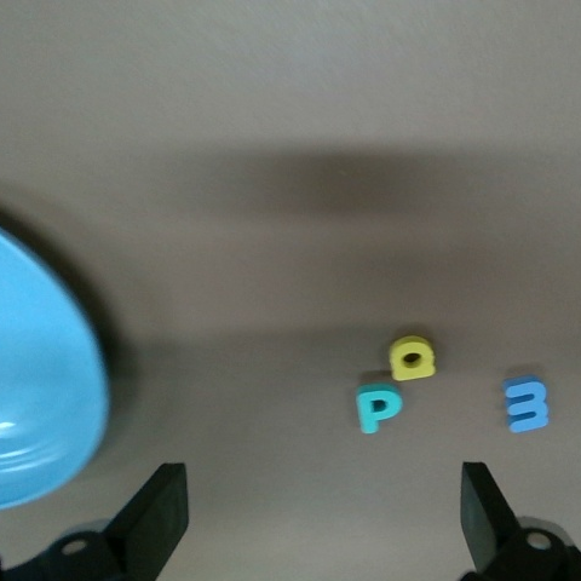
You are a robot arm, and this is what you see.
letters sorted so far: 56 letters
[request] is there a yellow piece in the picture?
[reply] yes, there's a small yellow piece near the teal one.
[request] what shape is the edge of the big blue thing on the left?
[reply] curved, like part of a circle
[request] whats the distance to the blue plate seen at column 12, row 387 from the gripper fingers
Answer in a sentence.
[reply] The fingertips are 208 millimeters from the blue plate seen at column 12, row 387.
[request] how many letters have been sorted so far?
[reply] 56 letters
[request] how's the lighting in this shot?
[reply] dim, with soft shadows
